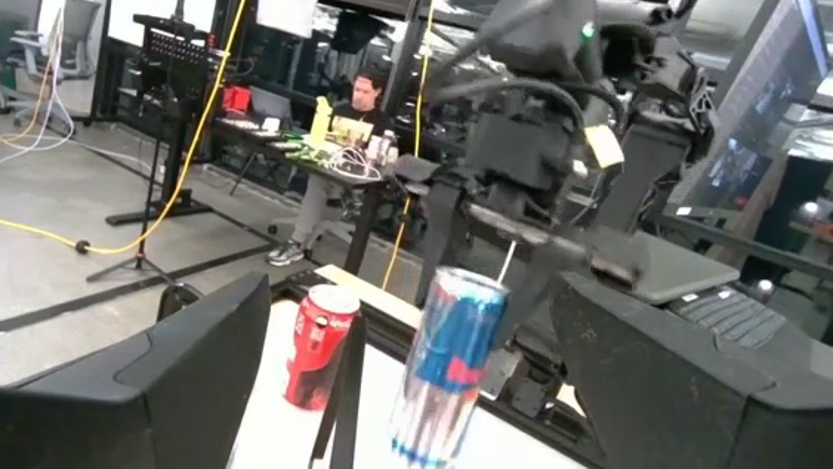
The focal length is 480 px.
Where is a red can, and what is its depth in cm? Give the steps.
Position in the image: (327, 311)
Edge pixels: (295, 404), (337, 287)
Apparent size = sqrt((337 - 295)^2 + (404 - 287)^2) = 124 px
True size: about 12.9 cm
Depth = focal length * true size / apparent size = 480 * 12.9 / 124 = 49.9 cm
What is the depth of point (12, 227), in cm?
247.7
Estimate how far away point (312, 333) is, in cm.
47.4
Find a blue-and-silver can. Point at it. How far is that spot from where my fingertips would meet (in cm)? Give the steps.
Where the fingertips would meet: pixel (408, 290), depth: about 11.0 cm
Blue-and-silver can: pixel (463, 312), depth: about 30.3 cm
Ahead = object depth - fingertip depth = 30.3 - 11.0 = 19.3 cm
Right of the fingertips: about 5.3 cm
Down from the fingertips: about 4.8 cm
Straight-line distance = sqrt(ahead^2 + right^2 + down^2) = sqrt(19.3^2 + 5.3^2 + 4.8^2) = 20.6 cm
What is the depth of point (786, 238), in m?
3.159
